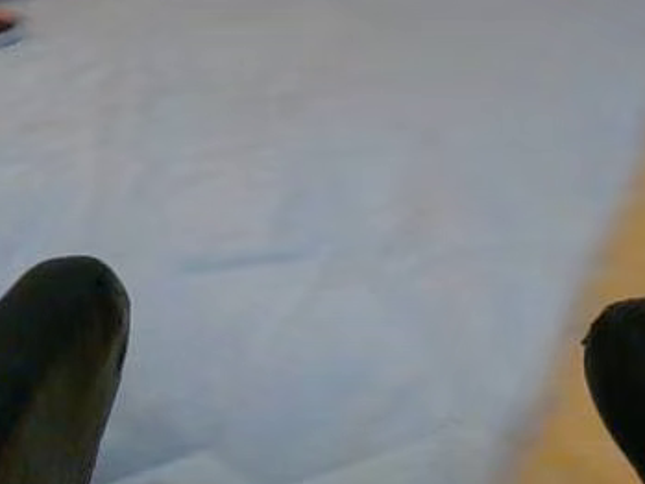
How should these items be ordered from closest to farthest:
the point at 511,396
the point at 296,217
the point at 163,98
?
1. the point at 511,396
2. the point at 296,217
3. the point at 163,98

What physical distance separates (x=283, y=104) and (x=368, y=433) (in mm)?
304

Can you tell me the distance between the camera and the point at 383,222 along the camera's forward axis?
15.86 inches

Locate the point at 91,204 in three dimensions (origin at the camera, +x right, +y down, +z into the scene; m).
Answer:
(-0.130, -0.021, 0.420)

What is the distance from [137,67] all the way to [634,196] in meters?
0.39

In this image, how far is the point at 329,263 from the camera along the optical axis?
1.224ft

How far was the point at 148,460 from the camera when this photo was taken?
0.980 feet

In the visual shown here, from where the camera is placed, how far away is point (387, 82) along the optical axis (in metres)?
0.58

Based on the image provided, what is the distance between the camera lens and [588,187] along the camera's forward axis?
1.428ft

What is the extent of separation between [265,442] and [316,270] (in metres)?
0.10

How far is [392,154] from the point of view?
1.549ft

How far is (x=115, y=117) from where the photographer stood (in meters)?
0.52

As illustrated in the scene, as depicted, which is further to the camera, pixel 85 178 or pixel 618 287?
pixel 85 178

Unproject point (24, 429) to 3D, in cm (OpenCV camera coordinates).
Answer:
(-2.7, 1.7, 6.8)

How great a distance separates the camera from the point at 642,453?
0.306 feet

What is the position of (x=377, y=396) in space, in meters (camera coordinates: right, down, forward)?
(0.023, 0.063, 0.304)

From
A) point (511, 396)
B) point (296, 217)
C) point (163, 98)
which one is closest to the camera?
point (511, 396)

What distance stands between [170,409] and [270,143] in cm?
22.2

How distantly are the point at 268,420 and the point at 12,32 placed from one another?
0.51 metres

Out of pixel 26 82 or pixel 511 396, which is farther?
pixel 26 82

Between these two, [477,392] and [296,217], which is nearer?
[477,392]

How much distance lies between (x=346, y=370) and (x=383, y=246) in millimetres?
89

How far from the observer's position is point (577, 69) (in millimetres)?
596
